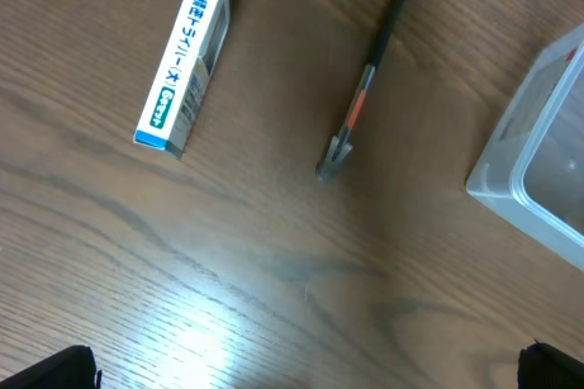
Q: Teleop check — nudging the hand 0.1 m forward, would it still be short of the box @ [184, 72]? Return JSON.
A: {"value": true}
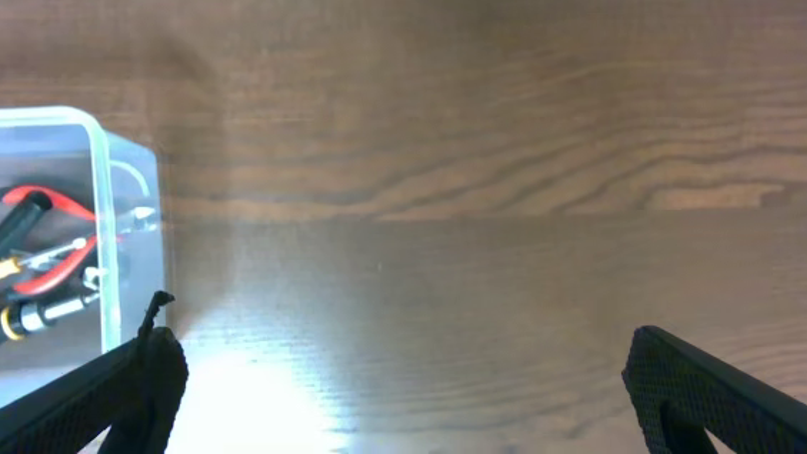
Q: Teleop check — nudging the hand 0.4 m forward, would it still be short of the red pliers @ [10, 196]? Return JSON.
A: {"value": false}
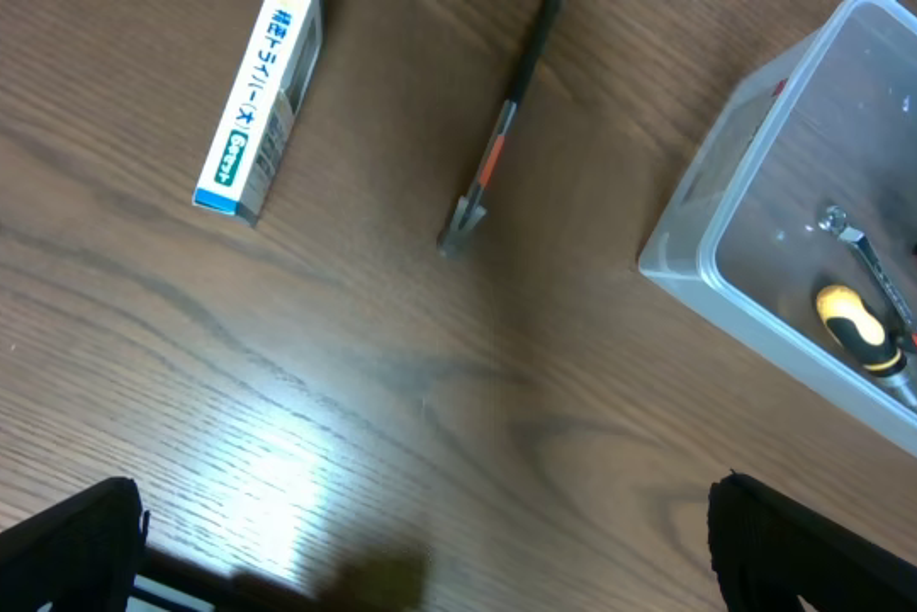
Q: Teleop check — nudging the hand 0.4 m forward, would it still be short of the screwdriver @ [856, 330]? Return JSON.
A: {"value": false}
